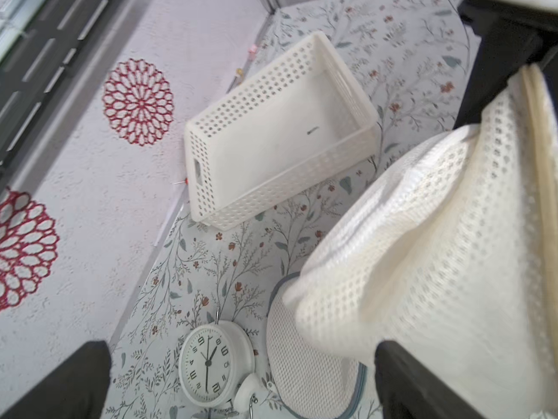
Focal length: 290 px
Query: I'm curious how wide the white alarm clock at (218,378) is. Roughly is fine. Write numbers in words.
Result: Eleven centimetres
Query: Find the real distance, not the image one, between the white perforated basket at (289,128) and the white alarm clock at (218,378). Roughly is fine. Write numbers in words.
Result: Forty-three centimetres
